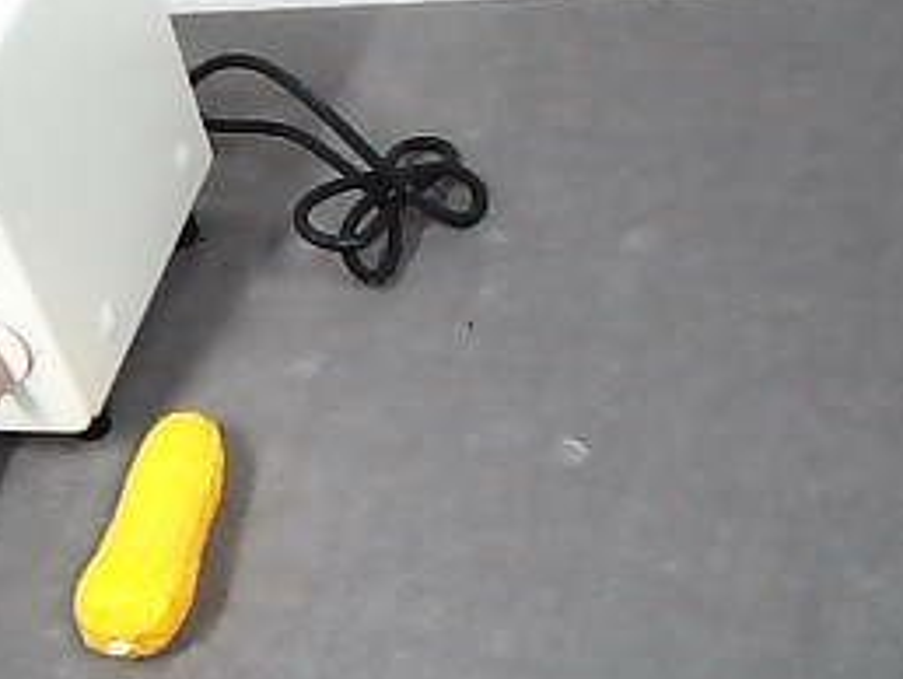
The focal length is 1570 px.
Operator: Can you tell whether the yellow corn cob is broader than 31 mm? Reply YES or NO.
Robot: YES
